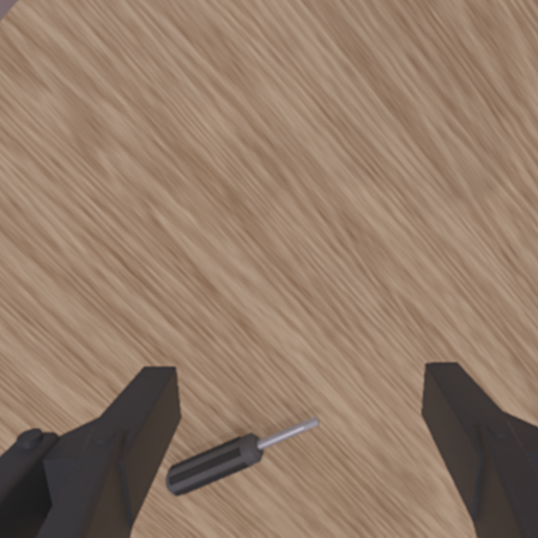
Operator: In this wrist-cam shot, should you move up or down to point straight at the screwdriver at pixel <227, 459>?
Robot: For the fingers to point right at the screwdriver at pixel <227, 459>, the wrist-cam view says move down.
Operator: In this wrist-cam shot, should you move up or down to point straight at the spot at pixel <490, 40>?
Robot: For the fingers to point right at the spot at pixel <490, 40>, the wrist-cam view says move up.
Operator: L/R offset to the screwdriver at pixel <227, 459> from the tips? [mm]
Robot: The side-to-side move that centers the gripper on the screwdriver at pixel <227, 459> is 47 mm left.
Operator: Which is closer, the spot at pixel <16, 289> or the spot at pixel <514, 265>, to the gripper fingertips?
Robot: Considering the spot at pixel <16, 289> and the spot at pixel <514, 265>, the one nearest the gripper tips turns out to be the spot at pixel <514, 265>.
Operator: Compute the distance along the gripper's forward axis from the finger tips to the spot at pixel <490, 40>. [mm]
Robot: Depth-wise, along the approach, the spot at pixel <490, 40> lies in front of the fingers by 147 mm.
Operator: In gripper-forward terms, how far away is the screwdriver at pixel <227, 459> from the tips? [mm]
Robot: To be level with the screwdriver at pixel <227, 459>, the gripper must still advance 114 mm.
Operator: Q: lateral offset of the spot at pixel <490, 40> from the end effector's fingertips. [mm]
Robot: The lateral shift required before the jaws line up with the spot at pixel <490, 40> is 107 mm right.
